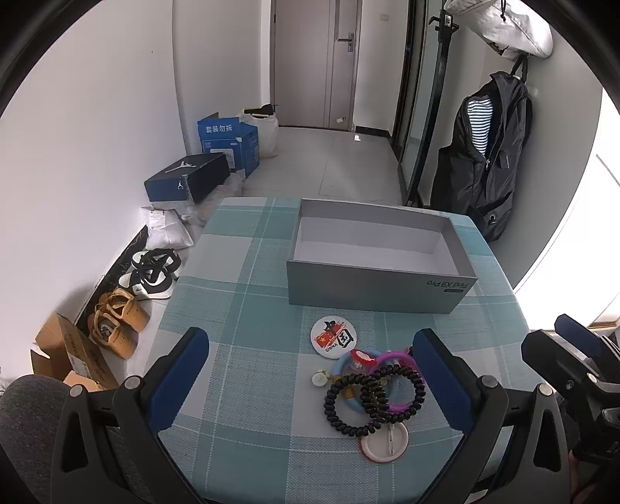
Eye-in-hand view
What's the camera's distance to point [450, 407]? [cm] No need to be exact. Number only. 7
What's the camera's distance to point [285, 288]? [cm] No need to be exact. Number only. 25
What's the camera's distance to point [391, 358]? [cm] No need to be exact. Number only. 18
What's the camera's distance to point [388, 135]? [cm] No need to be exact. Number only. 203
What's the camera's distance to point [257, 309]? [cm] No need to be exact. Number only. 23
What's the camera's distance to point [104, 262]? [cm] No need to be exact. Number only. 67
